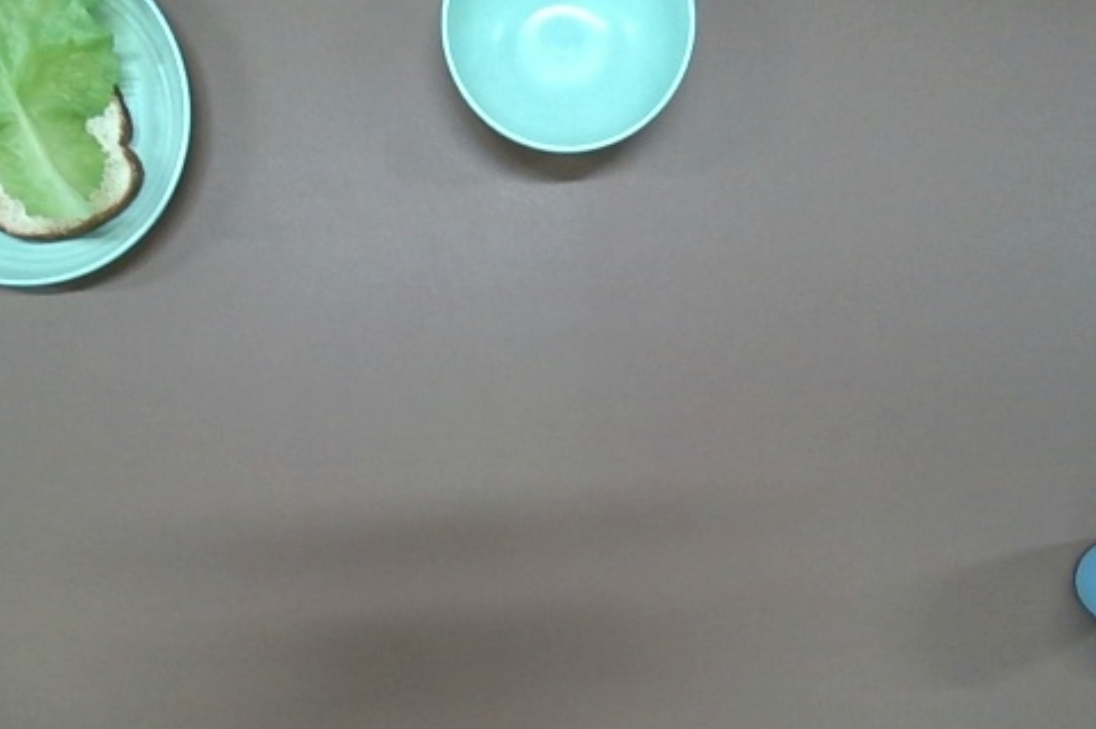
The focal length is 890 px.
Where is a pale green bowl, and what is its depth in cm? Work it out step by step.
Position in the image: (567, 1)
Edge pixels: (443, 21), (693, 21)
Size in the image = 693 - 443 = 250 px
True size ≈ 13.6 cm
Distance from the camera = focal length × true size / size in the image = 890 × 13.6 / 250 = 48.4 cm
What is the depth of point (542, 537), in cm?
55.7
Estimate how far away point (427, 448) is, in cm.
55.0
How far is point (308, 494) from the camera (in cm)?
55.2
